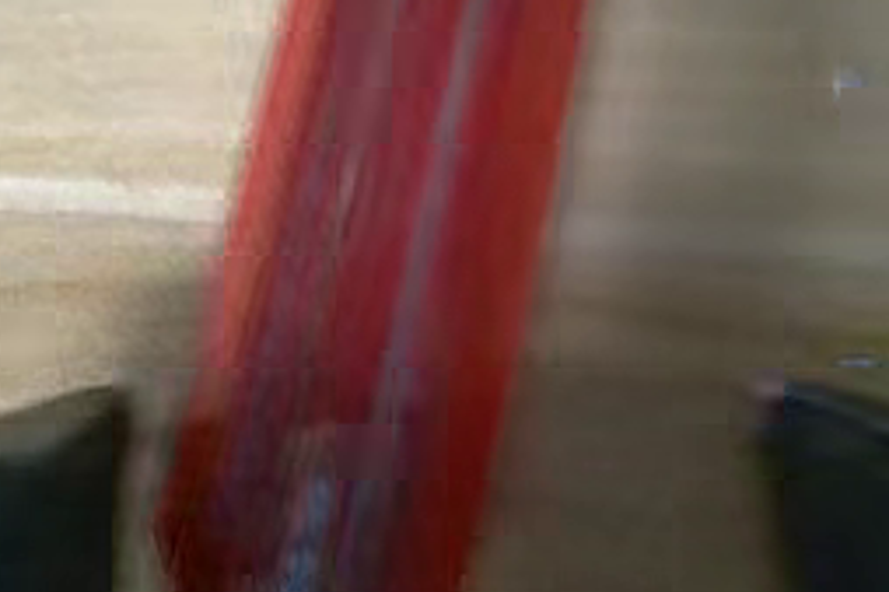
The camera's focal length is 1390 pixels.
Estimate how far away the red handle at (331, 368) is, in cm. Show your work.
Real size ≈ 2.3 cm
Endpoints: (203, 340), (504, 406)
Size in pixels = √((504 - 203)² + (406 - 340)²) = 308 px
Distance = focal length × real size / size in pixels = 1390 × 2.3 / 308 = 10.4 cm
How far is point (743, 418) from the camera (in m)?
0.110
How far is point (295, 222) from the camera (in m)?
0.101
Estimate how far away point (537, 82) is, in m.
0.106
